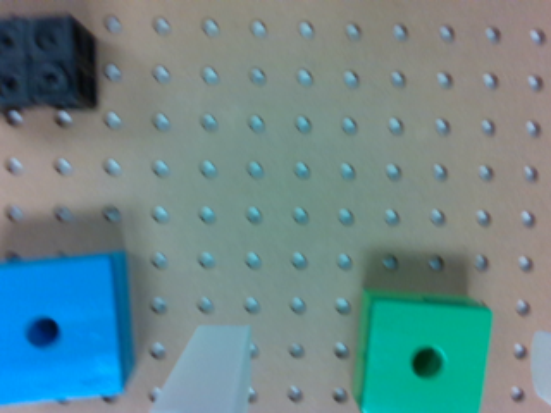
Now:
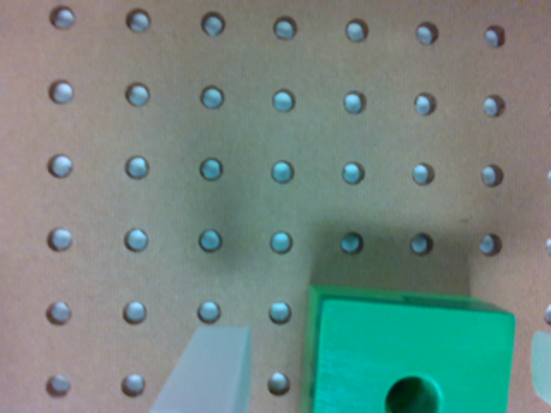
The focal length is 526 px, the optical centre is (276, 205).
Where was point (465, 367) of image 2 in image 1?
[461, 342]
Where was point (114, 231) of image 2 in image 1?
[240, 254]
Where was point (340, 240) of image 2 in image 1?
[382, 260]
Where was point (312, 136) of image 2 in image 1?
[365, 194]
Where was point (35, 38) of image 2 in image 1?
[192, 134]
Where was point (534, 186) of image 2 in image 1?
[512, 225]
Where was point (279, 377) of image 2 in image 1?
[343, 348]
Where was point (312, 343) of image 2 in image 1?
[366, 326]
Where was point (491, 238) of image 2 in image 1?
[482, 258]
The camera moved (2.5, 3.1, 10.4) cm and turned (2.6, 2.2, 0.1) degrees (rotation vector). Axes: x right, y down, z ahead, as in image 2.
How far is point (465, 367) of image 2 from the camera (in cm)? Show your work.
In image 1: (461, 342)
Lens distortion: small
With the camera's turn undone = (461, 342) rotated by (-2.6, -2.2, -0.1) degrees = (441, 366)
Parallax in x = 441 - 465 = -24 px
Pixels from centre = 441 - 276 = 165 px
Depth = (focal length · move right - pixels from centre · move ahead) / parallax = (526 · 2.5 - 165 · 10.4) / (-24) = (1315 - 1716) / (-24) = -401 / (-24) = 16.7 cm
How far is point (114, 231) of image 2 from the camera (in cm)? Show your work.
In image 1: (240, 254)
Lens distortion: small
With the camera's turn undone = (240, 254) rotated by (-2.6, -2.2, -0.1) degrees = (220, 278)
Parallax in x = 220 - 114 = 106 px
Pixels from centre = 220 - 276 = -56 px
Depth = (focal length · move right - pixels from centre · move ahead) / parallax = (526 · 2.5 - (-56) · 10.4) / 106 = (1315 - (-582.4)) / 106 = 1897.4 / 106 = 17.9 cm
